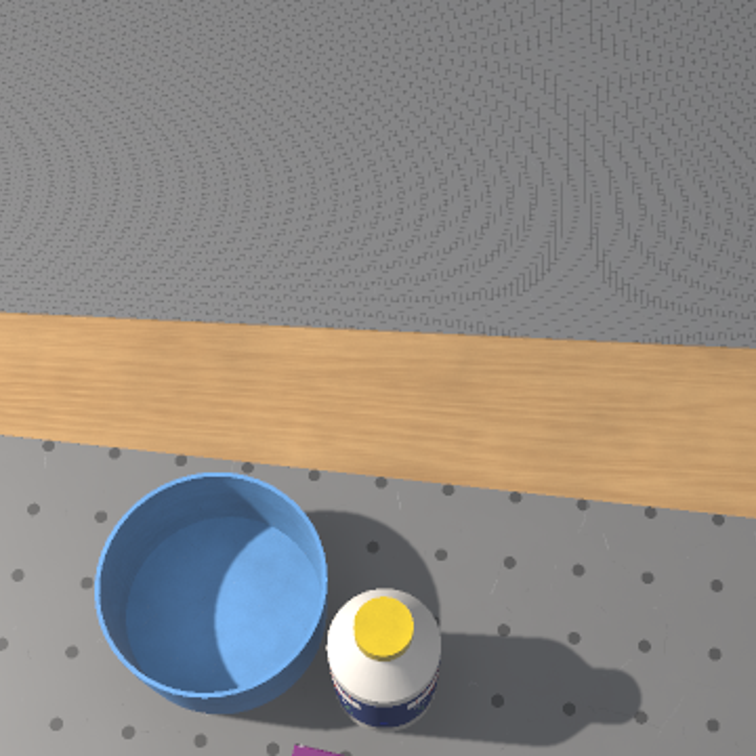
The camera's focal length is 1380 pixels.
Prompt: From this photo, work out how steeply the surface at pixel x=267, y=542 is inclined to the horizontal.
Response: 0°.

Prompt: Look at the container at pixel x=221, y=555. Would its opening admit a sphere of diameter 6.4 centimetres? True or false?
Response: True.

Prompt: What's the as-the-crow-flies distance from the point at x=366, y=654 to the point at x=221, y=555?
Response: 17.5 centimetres.

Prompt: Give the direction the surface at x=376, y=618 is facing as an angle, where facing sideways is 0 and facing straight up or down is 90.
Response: 90°.

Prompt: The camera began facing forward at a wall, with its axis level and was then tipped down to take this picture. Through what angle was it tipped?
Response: 66°.

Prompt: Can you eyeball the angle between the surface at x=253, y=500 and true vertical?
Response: 3°.

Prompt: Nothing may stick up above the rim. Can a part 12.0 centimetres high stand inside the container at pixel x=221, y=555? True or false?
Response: False.

